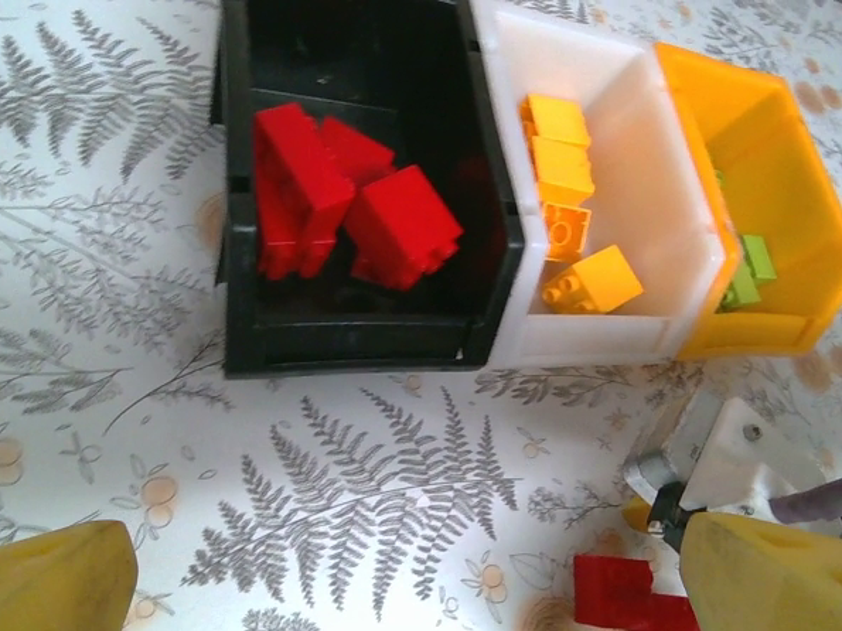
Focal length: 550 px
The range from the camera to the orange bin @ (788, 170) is 35.4 cm.
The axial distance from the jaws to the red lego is 11.2 cm.
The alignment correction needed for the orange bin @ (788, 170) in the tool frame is 25.1 cm right and 1.7 cm up.
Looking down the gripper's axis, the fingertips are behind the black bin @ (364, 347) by 14.2 cm.
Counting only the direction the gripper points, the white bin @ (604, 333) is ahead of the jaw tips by 18.6 cm.
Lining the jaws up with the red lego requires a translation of 11.0 cm right and 15.0 cm down.
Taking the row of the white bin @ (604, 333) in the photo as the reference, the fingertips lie below it.
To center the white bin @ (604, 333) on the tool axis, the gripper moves 10.4 cm right and 4.8 cm down.
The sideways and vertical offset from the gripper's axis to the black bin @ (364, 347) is 1.6 cm left and 3.4 cm down.
